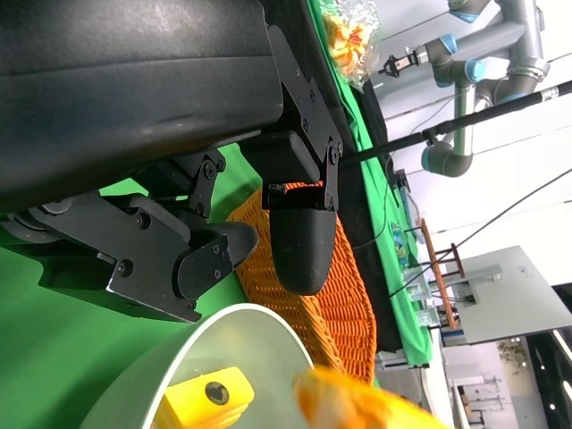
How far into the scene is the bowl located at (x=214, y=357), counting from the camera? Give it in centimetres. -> 25.1 centimetres.
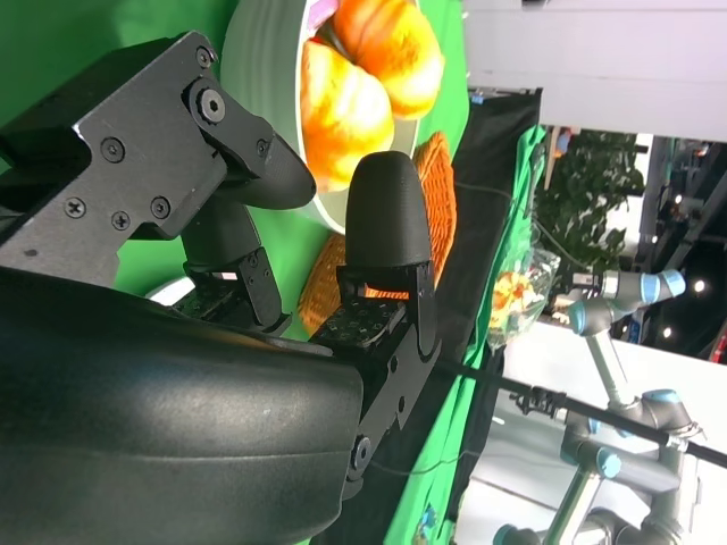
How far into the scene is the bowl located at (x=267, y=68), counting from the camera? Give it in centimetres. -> 23.0 centimetres.
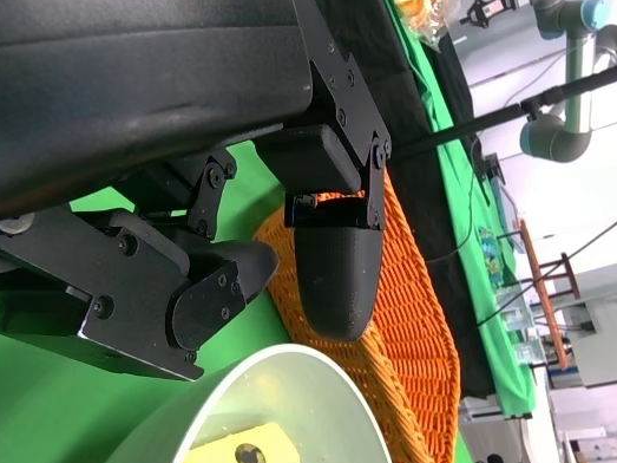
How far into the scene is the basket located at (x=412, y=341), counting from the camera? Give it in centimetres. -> 50.4 centimetres.
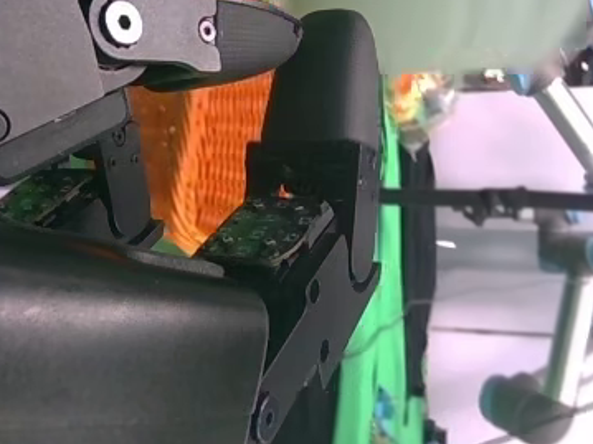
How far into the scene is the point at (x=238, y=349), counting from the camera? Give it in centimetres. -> 9.9 centimetres.
